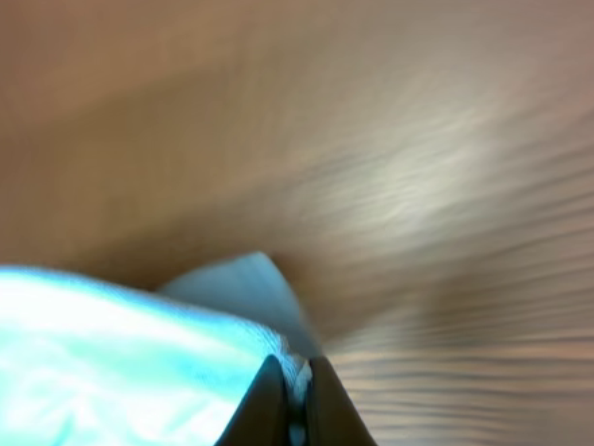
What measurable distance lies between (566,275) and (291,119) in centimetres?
18.9

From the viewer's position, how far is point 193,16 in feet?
1.041

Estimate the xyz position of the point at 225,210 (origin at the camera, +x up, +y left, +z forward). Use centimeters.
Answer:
(0.8, 5.0, 30.5)

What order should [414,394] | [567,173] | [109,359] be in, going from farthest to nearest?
[109,359], [414,394], [567,173]

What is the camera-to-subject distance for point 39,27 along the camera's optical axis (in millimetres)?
360

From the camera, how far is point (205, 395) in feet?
0.907

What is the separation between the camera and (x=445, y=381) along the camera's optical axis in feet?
0.850

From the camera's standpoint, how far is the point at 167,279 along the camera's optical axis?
316 mm

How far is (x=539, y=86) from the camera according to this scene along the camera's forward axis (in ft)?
0.815

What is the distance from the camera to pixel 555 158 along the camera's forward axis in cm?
24.5

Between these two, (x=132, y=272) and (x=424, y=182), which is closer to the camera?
(x=424, y=182)

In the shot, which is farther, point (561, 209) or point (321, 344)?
point (321, 344)

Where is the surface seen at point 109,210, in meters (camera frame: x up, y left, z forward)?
(0.009, 0.143, 0.333)

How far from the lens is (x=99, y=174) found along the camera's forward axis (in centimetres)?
33.7

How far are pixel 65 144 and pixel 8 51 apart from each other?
4.21 inches

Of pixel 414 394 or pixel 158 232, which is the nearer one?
pixel 414 394

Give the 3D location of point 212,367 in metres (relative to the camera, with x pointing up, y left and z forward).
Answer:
(-0.090, 0.053, 0.274)

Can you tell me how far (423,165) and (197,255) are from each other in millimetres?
165

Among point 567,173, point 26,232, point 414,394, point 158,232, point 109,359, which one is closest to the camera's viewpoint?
point 567,173

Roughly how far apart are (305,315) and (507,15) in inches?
8.66

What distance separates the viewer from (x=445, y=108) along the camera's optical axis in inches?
10.37

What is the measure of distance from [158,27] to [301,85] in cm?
12.6

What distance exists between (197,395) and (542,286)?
0.712ft
